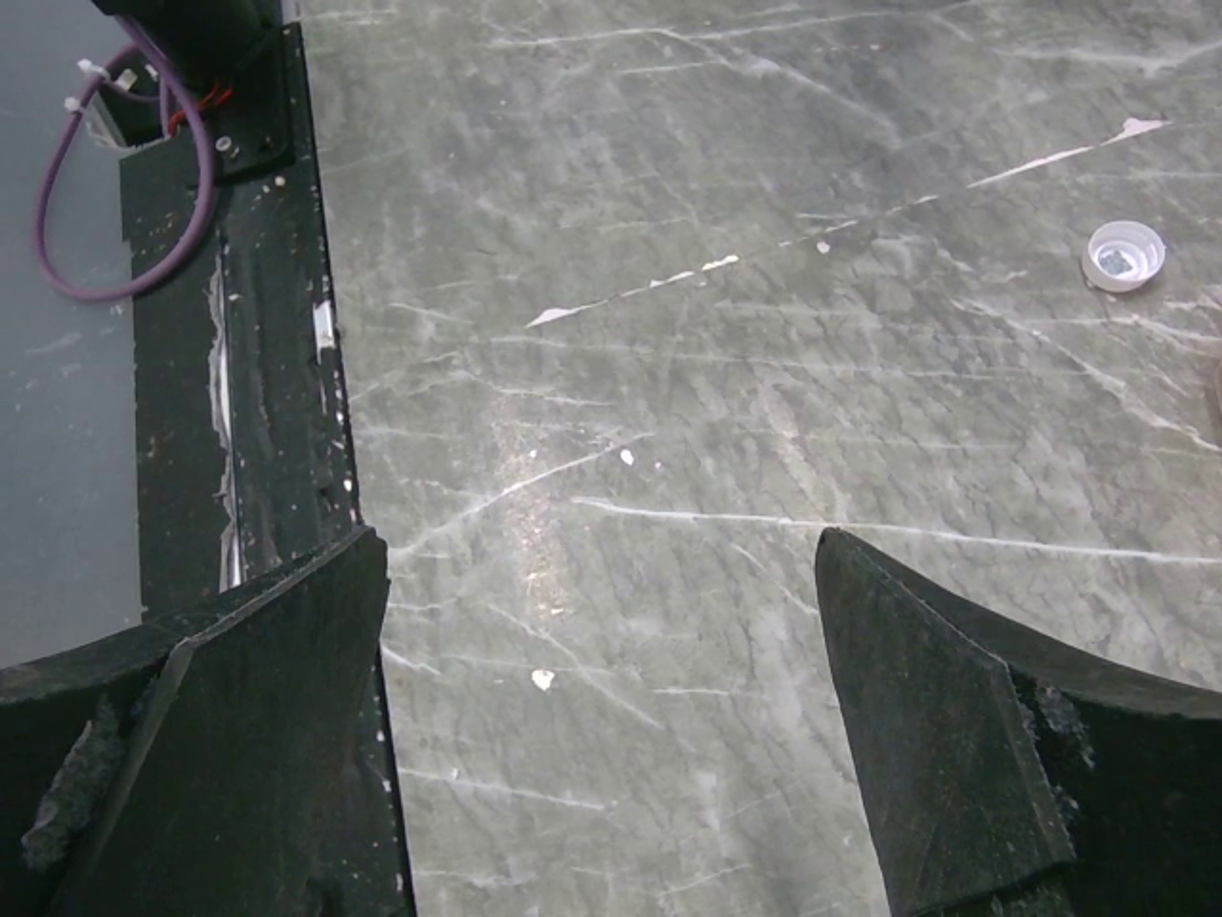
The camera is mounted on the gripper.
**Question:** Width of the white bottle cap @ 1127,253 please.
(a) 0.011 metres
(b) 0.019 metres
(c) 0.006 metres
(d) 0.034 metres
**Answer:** (d)

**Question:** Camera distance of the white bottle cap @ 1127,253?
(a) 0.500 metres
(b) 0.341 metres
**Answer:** (b)

